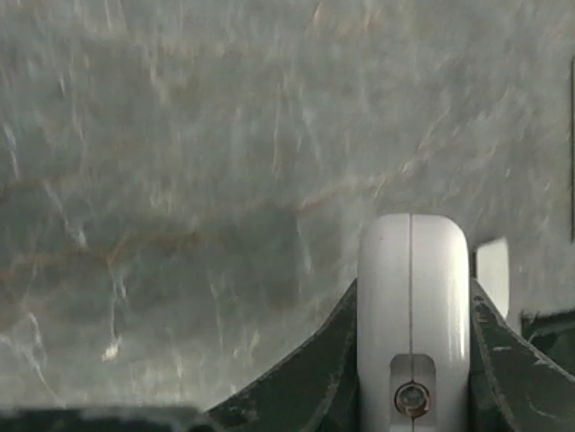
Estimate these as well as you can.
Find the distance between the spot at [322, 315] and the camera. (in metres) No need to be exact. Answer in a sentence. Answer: The spot at [322, 315] lies at roughly 0.25 metres from the camera.
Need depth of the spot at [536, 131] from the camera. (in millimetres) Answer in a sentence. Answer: Relative to the camera, the spot at [536, 131] sits at a depth of 407 millimetres.
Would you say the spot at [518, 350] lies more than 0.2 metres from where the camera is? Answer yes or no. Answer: no
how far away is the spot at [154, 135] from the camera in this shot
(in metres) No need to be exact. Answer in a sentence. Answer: The spot at [154, 135] has a depth from the camera of 0.19 metres.
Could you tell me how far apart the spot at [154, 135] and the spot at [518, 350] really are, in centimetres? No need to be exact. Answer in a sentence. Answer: The spot at [154, 135] and the spot at [518, 350] sit about 13 centimetres from each other.
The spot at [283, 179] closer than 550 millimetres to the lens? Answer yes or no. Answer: yes
